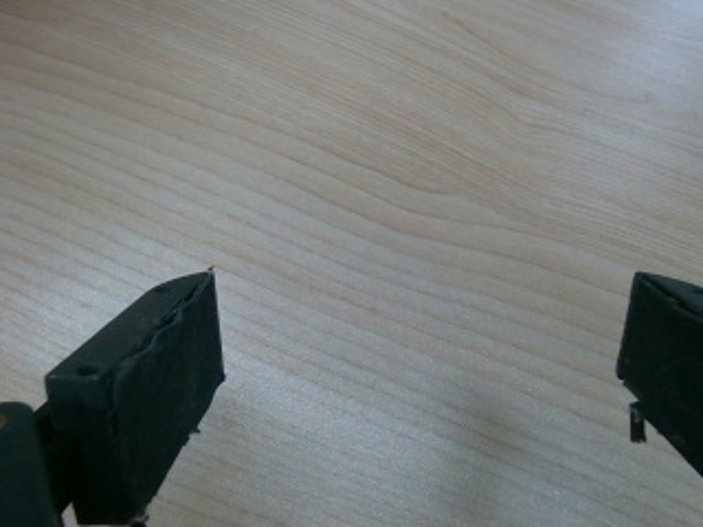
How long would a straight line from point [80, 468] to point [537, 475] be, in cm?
10.3 centimeters
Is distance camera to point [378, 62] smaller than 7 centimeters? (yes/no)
no
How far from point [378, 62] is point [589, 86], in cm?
9.1 centimeters
